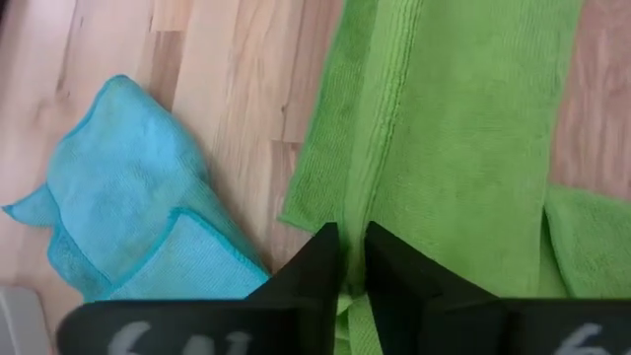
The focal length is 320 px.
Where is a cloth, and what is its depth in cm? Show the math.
Position in the image: (424, 161)
Edges: (297, 166), (545, 181)
Apparent span = sqrt((545 - 297)^2 + (181 - 166)^2) = 248 px
Real span: about 14.1 cm
Distance from the camera = focal length * real span / apparent span = 320 * 14.1 / 248 = 18.2 cm
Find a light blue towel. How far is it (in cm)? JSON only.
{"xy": [150, 243], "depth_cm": 21.6}
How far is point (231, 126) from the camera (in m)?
0.239
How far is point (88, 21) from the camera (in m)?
0.291
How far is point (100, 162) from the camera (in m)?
0.236
